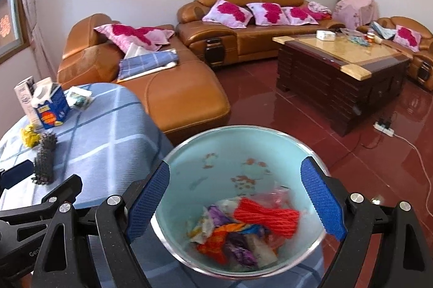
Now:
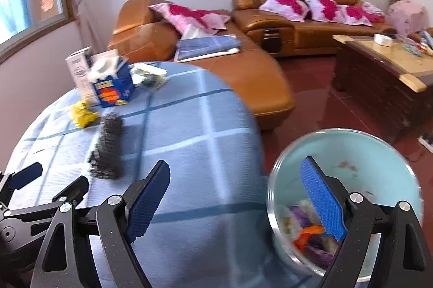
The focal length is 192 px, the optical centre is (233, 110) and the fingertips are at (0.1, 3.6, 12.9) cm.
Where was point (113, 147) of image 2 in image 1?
[47, 159]
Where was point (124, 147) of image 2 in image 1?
[56, 159]
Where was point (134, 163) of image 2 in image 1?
[61, 171]
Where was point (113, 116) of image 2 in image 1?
[48, 135]
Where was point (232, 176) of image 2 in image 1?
[120, 174]
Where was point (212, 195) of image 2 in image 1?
[104, 189]
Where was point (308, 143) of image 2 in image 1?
[197, 143]
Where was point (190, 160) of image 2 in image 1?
[95, 163]
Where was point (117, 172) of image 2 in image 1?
[50, 179]
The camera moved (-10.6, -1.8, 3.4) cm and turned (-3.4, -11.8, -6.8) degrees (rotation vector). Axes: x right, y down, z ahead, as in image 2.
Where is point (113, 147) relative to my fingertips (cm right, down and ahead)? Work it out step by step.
Same point in image 1: (47, 159)
Lens distortion: too large to triangulate
Depth: about 22.7 cm
Right of the camera: about -16.7 cm
Down from the camera: about 5.2 cm
Offset = (right, down, depth) - fingertips = (-16.7, 5.2, 22.7) - (0.1, 3.6, 12.9) = (-16.8, 1.6, 9.8) cm
Between the fingers? no
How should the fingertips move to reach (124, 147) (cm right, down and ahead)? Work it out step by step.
Same point in image 1: (56, 159)
Lens distortion: too large to triangulate
Depth: about 25.3 cm
Right of the camera: about -16.4 cm
Down from the camera: about 5.7 cm
Offset = (right, down, depth) - fingertips = (-16.4, 5.7, 25.3) - (0.1, 3.6, 12.9) = (-16.5, 2.1, 12.4) cm
Between the fingers? no
